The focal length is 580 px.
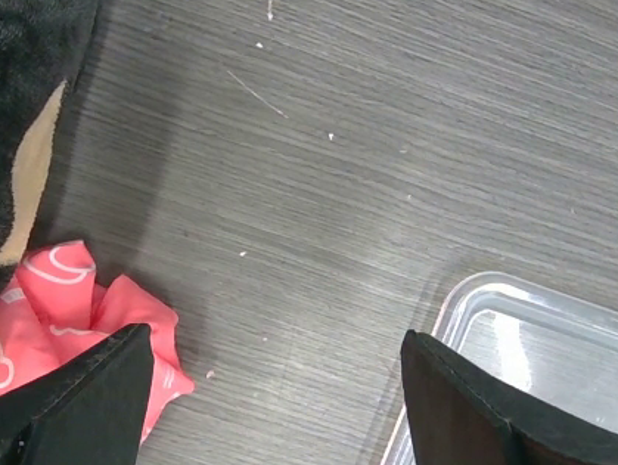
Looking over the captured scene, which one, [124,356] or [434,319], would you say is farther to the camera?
[434,319]

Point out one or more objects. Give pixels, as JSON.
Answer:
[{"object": "clear plastic tray", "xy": [477, 303]}]

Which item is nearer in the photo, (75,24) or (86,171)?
(75,24)

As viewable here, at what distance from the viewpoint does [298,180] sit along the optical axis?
292 millimetres

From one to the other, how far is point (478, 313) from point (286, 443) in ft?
0.398

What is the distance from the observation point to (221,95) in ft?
0.941

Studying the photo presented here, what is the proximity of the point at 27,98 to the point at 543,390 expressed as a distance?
0.914ft

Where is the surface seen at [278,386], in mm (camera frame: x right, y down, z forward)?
(-16, 80, 298)

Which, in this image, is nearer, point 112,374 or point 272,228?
point 112,374

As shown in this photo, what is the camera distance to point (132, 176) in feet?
0.941

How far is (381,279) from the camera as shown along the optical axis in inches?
11.71

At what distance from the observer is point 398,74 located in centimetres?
29.1

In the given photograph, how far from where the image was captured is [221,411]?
0.297m

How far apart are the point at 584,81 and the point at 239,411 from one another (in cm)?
24.1

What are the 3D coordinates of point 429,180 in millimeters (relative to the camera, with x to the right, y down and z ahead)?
(60, -25, 295)

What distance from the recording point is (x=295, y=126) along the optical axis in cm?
29.0

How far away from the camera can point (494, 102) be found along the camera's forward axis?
0.967 ft

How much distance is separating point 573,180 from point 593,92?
44mm
